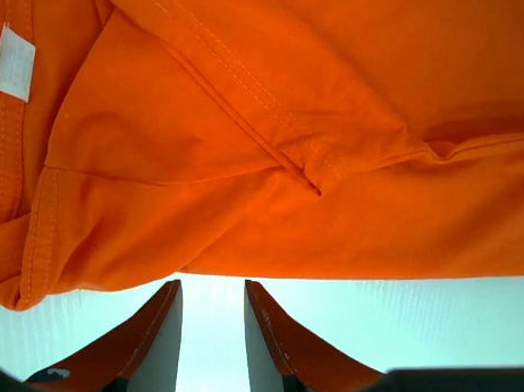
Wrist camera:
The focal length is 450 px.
The distance from the fingertips to the white label near x=16, y=62 is 14 centimetres.
